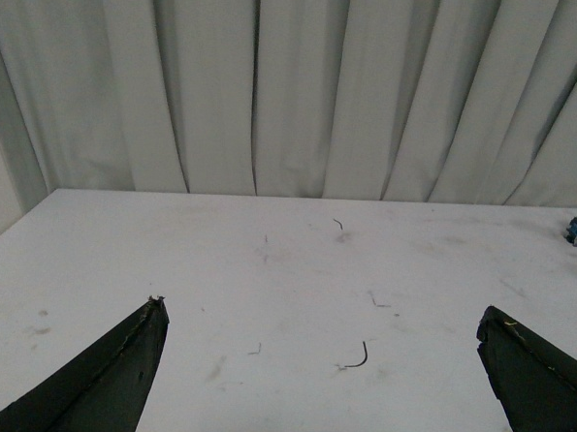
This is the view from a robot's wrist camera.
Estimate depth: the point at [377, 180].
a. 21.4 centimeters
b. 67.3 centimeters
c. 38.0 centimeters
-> b.
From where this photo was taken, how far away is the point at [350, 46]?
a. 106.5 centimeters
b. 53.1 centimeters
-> b.
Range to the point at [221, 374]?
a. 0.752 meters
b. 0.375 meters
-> b.
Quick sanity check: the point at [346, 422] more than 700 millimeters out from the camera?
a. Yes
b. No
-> b.
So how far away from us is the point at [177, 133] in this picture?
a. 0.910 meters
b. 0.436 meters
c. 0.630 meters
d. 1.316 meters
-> c.
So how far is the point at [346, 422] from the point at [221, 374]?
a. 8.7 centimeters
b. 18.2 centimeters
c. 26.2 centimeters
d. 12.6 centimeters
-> d.
